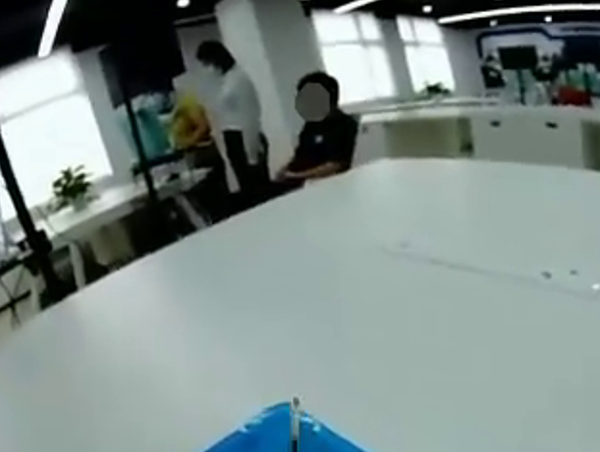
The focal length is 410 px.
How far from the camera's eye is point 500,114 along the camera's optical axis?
2.296 m

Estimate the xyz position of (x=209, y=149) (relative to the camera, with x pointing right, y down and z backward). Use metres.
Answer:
(-0.577, -0.510, -2.589)

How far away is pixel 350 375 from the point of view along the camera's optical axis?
296 mm

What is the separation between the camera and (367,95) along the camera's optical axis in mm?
5592

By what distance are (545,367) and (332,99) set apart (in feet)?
6.545

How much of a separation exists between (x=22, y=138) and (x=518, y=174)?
4.274 metres

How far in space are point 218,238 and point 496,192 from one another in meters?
0.527

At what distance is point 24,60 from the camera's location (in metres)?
3.353

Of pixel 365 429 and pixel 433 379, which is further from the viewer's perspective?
pixel 433 379

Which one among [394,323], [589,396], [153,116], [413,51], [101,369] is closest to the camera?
[589,396]

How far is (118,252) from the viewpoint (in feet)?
8.937

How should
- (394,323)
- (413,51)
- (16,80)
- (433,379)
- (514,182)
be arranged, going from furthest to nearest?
(413,51), (16,80), (514,182), (394,323), (433,379)

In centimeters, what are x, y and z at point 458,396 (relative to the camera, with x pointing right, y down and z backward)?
(11.1, 11.2, -24.6)

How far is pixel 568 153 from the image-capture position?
6.623 feet

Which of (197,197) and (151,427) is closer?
(151,427)

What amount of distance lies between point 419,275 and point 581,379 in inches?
8.92

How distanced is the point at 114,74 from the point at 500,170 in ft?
5.481

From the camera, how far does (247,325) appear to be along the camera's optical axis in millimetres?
412

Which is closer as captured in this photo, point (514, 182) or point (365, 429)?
point (365, 429)

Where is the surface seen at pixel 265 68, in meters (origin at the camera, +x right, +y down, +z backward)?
(-0.312, -1.545, -3.754)

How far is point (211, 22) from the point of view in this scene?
444.7 cm

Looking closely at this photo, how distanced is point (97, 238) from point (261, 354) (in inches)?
109.79

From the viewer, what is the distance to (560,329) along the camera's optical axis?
0.284 m
